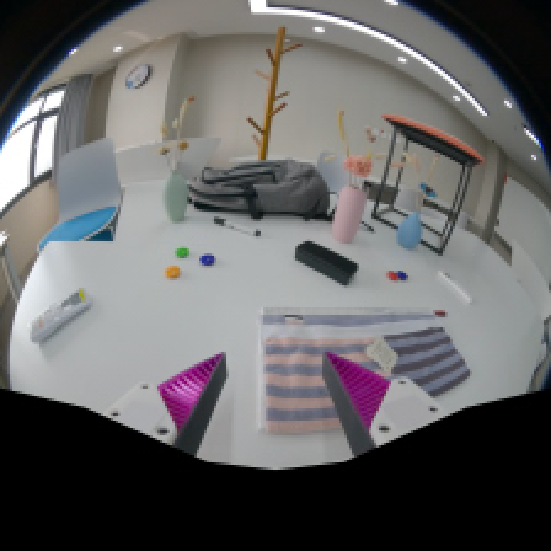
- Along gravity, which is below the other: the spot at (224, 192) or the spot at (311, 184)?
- The spot at (224, 192)
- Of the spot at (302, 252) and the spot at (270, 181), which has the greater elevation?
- The spot at (270, 181)
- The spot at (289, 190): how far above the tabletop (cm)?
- 9.2 cm
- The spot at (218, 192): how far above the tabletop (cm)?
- 7.0 cm
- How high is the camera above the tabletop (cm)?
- 23.5 cm
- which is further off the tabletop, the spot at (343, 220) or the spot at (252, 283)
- The spot at (343, 220)
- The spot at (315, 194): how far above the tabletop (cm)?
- 8.7 cm
